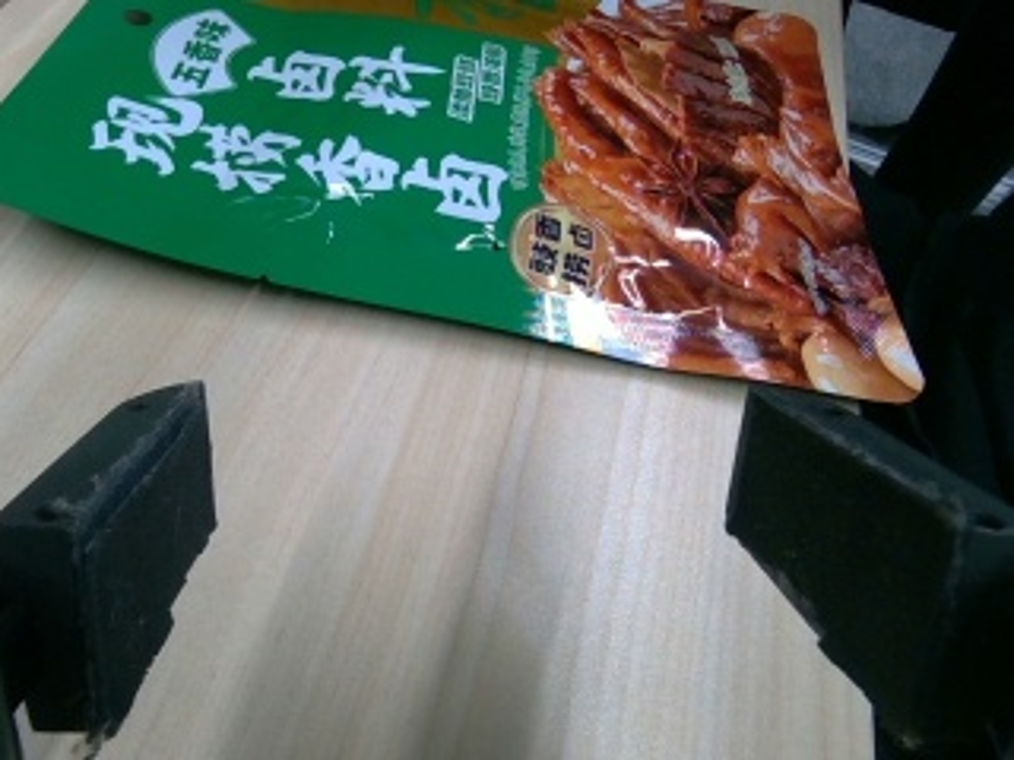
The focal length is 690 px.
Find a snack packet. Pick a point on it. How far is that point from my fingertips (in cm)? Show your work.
Where the fingertips would meet: pixel (474, 419), depth: about 11.2 cm
Snack packet: pixel (543, 169), depth: about 17.5 cm
Forward = object depth - fingertip depth = 17.5 - 11.2 = 6.3 cm
Right of the fingertips: about 2.4 cm
Down from the fingertips: about -6.0 cm
Straight-line distance = sqrt(forward^2 + right^2 + down^2) = sqrt(6.3^2 + 2.4^2 + (-6.0)^2) = 9.0 cm
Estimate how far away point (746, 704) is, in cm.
13.1
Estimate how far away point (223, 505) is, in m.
0.136
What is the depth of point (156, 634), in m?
0.077
